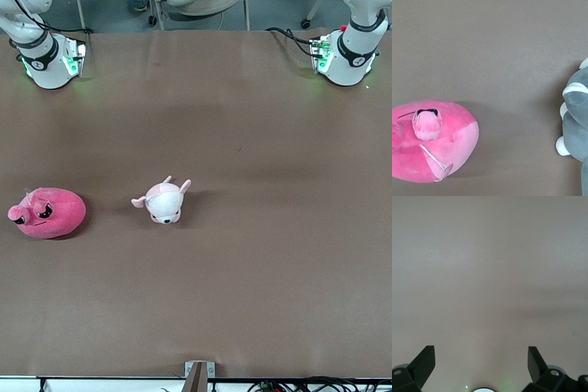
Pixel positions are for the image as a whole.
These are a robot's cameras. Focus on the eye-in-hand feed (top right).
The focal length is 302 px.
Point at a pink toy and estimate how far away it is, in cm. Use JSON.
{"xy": [425, 141], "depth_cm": 45.8}
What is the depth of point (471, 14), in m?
0.596
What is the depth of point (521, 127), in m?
0.610
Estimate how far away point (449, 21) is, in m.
0.597
